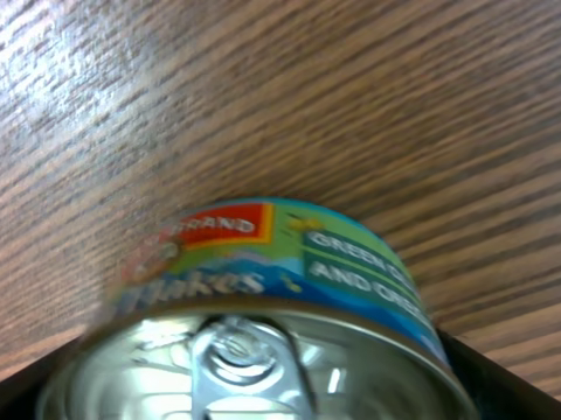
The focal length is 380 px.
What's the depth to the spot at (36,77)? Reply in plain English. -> Approximately 0.067 m.
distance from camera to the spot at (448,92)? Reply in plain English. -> Around 0.066 m.
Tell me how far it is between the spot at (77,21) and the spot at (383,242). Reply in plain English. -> About 0.071 m.
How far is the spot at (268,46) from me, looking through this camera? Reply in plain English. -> Looks like 0.063 m.
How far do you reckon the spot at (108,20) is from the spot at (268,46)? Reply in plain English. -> My estimate is 0.027 m.
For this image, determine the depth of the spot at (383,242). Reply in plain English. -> It's 0.081 m away.
